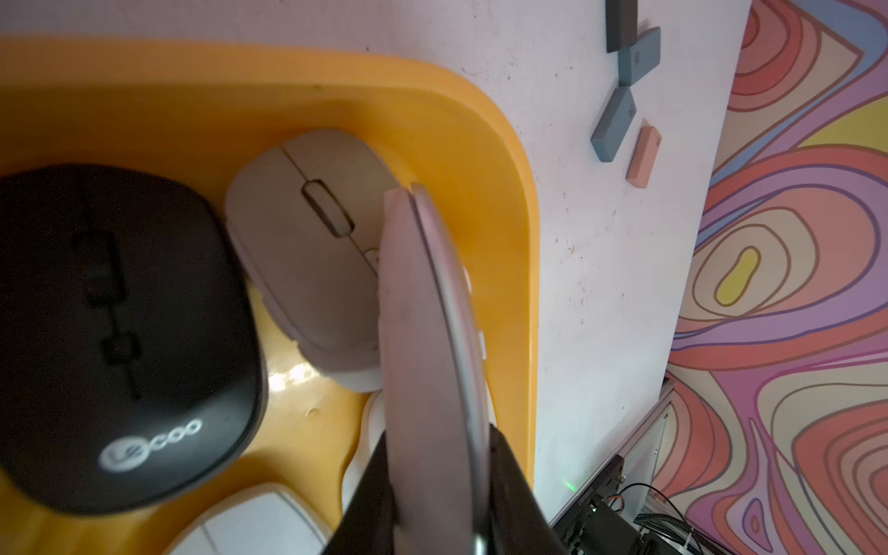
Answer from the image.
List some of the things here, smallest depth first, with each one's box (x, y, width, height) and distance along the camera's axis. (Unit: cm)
- blue-gray block: [618, 27, 43, 59]; 22.8 cm
- blue-gray block: [591, 86, 45, 76]; 23.2 cm
- pink block: [627, 126, 35, 62]; 27.4 cm

